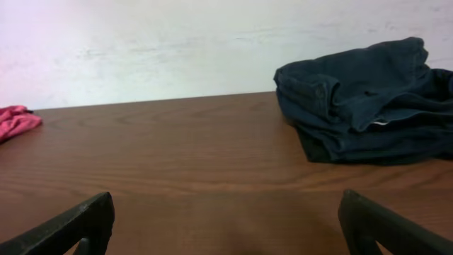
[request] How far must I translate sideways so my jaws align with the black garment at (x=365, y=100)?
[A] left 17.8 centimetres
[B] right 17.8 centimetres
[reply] [B] right 17.8 centimetres
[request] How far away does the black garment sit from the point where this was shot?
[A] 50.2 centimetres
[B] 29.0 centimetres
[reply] [B] 29.0 centimetres
